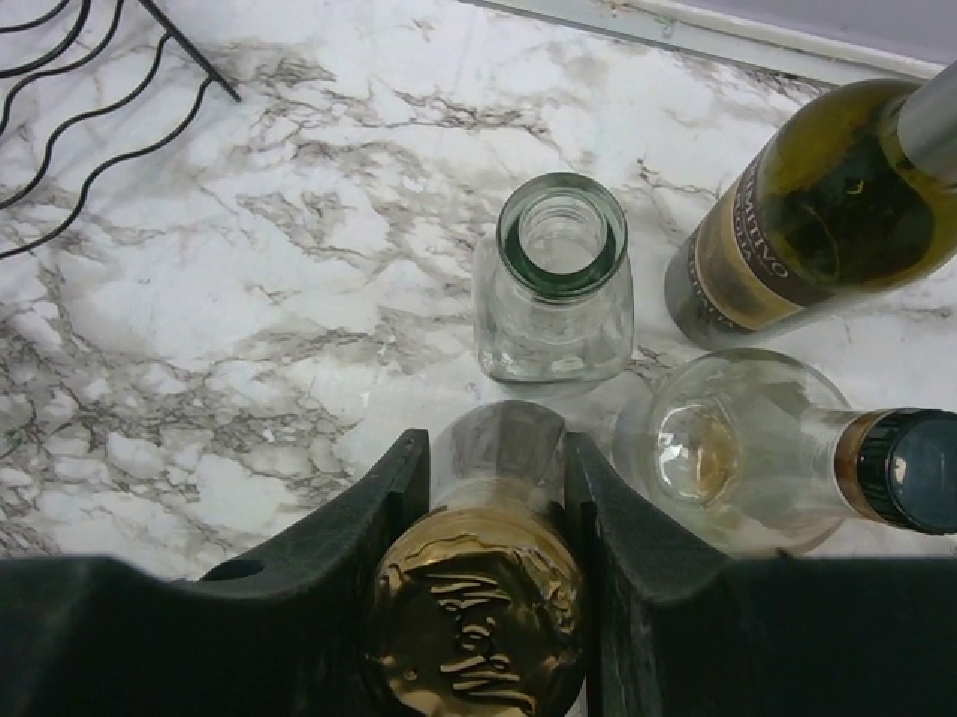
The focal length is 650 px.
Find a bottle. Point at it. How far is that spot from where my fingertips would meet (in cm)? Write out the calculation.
Where the fingertips would meet: at (503, 445), depth ≈ 14.9 cm
Bottle: at (847, 212), depth ≈ 20.7 cm
Ahead = object depth - fingertip depth = 20.7 - 14.9 = 5.8 cm
Right of the fingertips ≈ 10.8 cm
Down from the fingertips ≈ -6.7 cm
Total distance = sqrt(ahead^2 + right^2 + down^2) = sqrt(5.8^2 + 10.8^2 + (-6.7)^2) = 14.0 cm
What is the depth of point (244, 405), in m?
0.399
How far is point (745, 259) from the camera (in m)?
0.261
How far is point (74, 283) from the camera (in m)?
0.407
